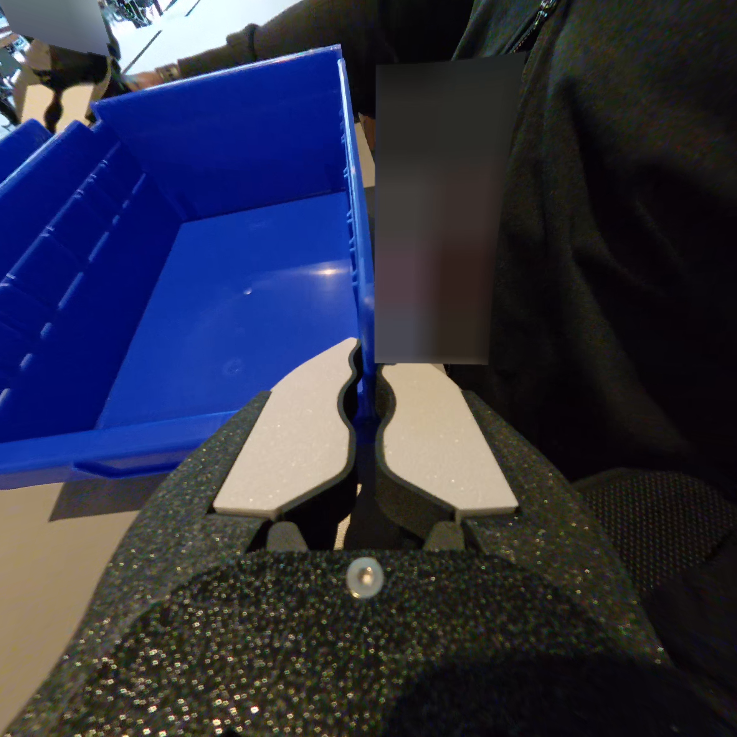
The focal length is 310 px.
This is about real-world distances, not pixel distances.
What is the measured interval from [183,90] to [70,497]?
0.307 metres

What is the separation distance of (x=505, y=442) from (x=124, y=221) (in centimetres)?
33.3

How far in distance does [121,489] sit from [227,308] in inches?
5.60

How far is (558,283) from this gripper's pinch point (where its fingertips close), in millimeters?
126

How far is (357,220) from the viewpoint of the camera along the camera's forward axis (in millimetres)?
135

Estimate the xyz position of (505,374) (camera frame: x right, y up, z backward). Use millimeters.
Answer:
(97, -5, -220)

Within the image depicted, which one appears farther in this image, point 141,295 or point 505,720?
point 141,295

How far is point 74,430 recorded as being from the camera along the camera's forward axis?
19.4 centimetres

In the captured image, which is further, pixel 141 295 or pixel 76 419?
pixel 141 295

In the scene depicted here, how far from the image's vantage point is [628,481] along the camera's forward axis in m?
0.188

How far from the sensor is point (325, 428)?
0.083 m

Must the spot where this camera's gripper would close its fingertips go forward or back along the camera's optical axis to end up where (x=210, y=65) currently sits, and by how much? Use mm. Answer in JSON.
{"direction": "forward", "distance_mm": 202}

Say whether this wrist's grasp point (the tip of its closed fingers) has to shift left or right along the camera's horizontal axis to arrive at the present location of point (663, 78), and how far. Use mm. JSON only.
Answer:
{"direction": "right", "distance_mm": 122}

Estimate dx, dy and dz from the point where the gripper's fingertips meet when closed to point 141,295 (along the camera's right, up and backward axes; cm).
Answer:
(-19.3, 5.2, -11.9)

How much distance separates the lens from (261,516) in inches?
2.46

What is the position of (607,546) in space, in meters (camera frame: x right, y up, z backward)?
(0.046, -0.034, -0.059)

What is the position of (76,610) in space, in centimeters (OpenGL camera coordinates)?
(-14.4, -11.9, -15.2)

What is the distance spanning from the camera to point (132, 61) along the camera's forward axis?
946mm

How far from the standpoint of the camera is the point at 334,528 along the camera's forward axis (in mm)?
152

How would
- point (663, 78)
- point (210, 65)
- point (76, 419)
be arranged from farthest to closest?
point (210, 65), point (76, 419), point (663, 78)

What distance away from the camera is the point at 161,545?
0.188 feet

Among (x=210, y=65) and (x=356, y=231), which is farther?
(x=210, y=65)

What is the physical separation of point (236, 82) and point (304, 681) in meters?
0.351

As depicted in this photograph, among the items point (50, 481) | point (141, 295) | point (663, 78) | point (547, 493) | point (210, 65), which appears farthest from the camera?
point (210, 65)

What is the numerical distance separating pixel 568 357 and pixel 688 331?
53 mm

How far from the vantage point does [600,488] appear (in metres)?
0.191

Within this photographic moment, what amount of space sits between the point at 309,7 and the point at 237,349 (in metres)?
0.370
